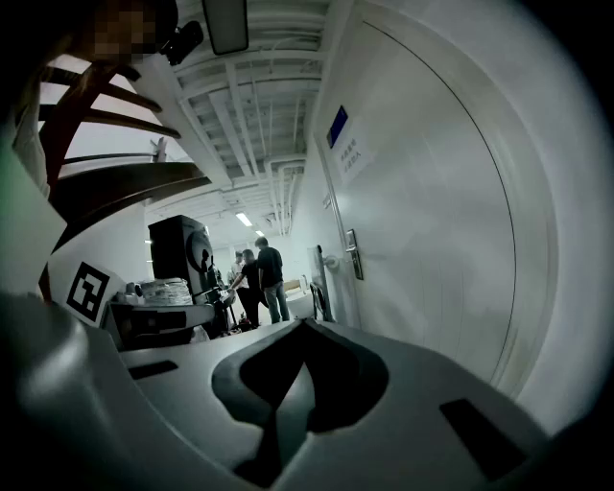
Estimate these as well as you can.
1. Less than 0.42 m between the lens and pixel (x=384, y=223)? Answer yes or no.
no
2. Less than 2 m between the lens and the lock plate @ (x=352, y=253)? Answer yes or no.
yes
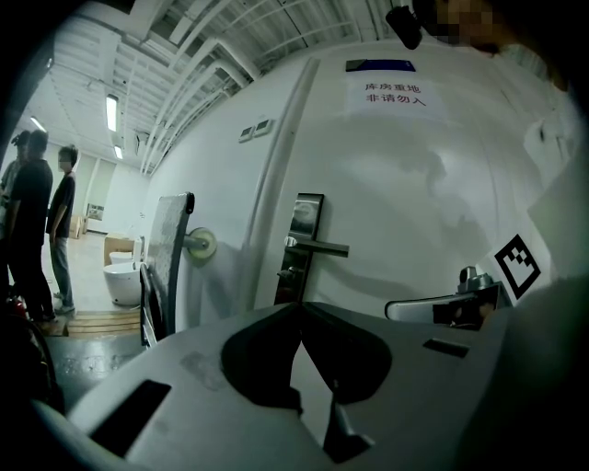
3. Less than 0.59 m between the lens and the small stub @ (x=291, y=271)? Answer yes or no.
yes
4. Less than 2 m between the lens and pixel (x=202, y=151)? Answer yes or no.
yes
